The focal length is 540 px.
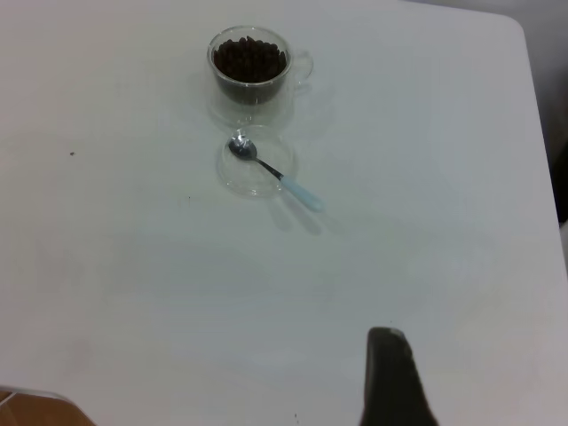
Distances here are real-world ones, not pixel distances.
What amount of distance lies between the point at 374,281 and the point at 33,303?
30.7cm

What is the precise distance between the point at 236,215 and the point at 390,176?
6.68 inches

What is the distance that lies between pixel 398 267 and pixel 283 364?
145mm

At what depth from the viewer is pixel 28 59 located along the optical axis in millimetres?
631

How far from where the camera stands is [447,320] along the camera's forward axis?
0.490 m

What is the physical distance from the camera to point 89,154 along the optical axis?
56.5 cm

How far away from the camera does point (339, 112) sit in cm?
61.8

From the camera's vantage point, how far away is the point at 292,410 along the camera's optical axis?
17.36 inches

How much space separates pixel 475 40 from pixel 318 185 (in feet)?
1.031

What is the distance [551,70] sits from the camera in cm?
81.8

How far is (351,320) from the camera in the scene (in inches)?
19.09

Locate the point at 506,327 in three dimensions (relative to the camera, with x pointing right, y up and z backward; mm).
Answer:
(204, -98, -491)

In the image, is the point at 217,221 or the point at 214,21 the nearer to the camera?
the point at 217,221

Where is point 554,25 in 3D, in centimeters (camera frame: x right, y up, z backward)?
(38.0, 26.8, -75.3)

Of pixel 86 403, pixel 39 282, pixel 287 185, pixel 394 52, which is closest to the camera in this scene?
pixel 86 403

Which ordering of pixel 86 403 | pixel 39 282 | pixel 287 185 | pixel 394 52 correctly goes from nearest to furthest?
pixel 86 403
pixel 39 282
pixel 287 185
pixel 394 52

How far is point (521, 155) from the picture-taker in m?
0.598

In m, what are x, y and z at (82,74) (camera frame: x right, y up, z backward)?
(-0.226, 0.164, -0.624)

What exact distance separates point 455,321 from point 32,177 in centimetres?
43.2

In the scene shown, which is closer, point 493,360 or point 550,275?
point 493,360

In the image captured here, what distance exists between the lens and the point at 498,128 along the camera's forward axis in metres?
0.618

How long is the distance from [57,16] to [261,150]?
0.323m

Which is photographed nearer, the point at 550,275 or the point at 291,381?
the point at 291,381
